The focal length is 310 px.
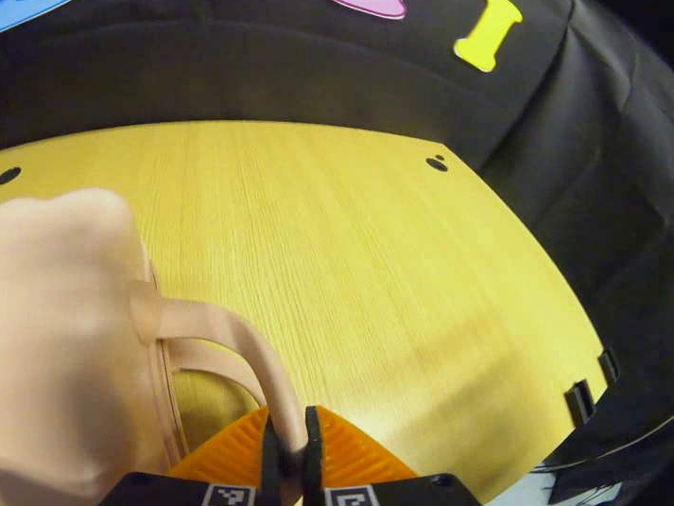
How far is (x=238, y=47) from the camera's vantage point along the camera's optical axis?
0.344m

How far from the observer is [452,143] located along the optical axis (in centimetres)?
74.4

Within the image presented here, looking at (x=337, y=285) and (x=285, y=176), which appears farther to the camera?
(x=285, y=176)

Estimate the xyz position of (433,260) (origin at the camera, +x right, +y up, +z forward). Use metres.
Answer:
(0.137, -0.010, 0.421)

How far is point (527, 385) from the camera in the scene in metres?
0.313

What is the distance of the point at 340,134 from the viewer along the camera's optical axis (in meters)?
0.589

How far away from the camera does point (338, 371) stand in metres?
0.264

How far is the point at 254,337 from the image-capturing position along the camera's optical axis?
5.25 inches

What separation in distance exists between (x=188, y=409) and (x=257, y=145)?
1.512 feet

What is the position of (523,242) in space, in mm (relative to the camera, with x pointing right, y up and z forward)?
(396, 32, 561)

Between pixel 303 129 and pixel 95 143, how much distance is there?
39.1 centimetres

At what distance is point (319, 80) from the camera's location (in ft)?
1.516

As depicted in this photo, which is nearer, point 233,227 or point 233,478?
point 233,478

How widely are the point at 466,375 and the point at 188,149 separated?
529mm

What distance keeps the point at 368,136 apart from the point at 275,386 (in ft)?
2.056

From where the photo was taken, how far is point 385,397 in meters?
0.256

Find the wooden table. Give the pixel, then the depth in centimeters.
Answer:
(371, 257), 38.6 centimeters

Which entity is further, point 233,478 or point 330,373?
point 330,373

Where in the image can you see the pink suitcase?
[12, 352]
